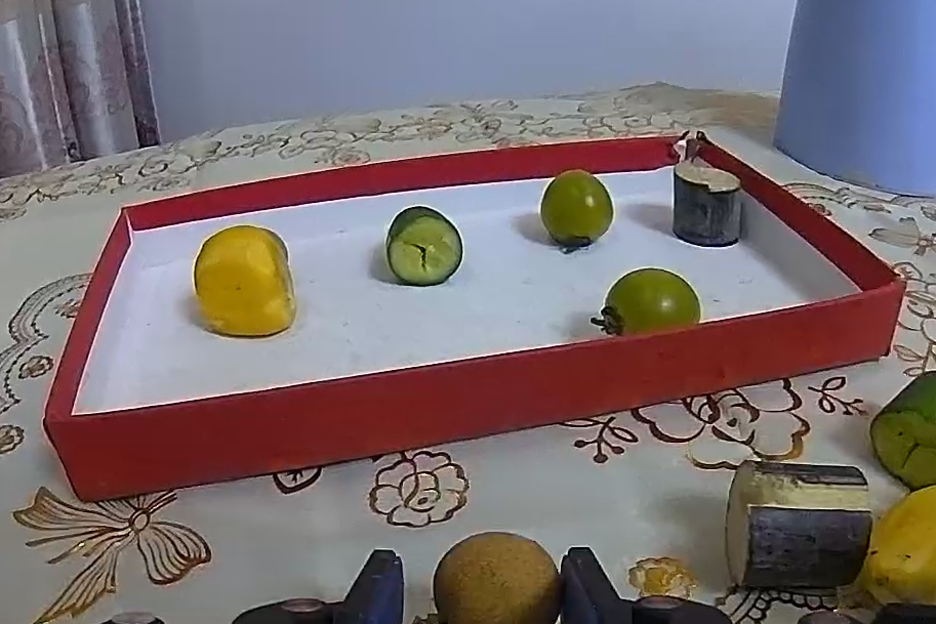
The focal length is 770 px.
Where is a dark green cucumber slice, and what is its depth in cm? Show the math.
Position in the image: (423, 247)
Endpoints: (423, 207), (423, 286)
Size in pixels = 286 − 207 = 79 px
True size ≈ 3.4 cm
Depth = focal length × true size / size in pixels = 770 × 3.4 / 79 = 33.1 cm
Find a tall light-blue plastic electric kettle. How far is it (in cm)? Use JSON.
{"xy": [891, 33], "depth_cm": 41.7}
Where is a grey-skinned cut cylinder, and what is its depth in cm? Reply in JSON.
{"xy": [710, 204], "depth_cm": 35.6}
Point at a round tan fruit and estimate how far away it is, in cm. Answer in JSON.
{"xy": [494, 591], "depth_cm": 13.7}
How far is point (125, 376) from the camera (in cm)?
28.3
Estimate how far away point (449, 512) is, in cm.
22.8
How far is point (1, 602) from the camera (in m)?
0.191
